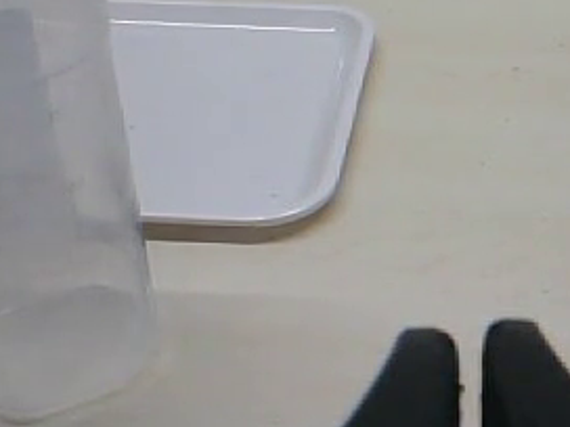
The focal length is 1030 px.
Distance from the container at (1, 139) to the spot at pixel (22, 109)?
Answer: 0.4 in
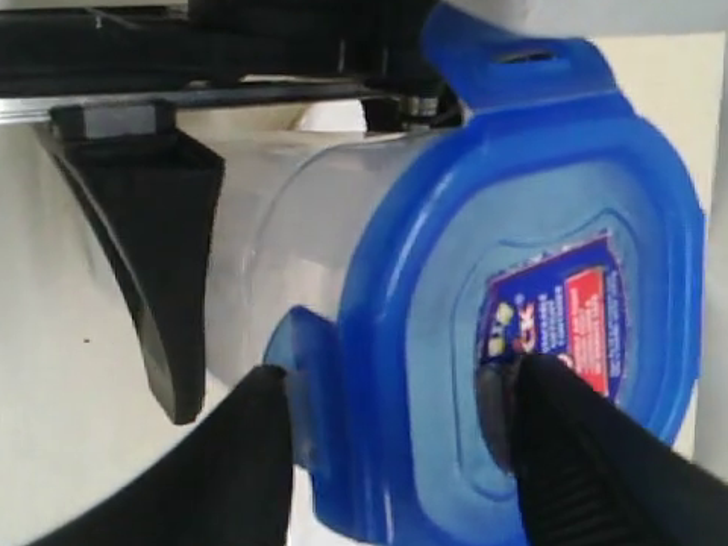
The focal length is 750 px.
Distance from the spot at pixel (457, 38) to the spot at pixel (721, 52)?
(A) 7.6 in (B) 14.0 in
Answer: B
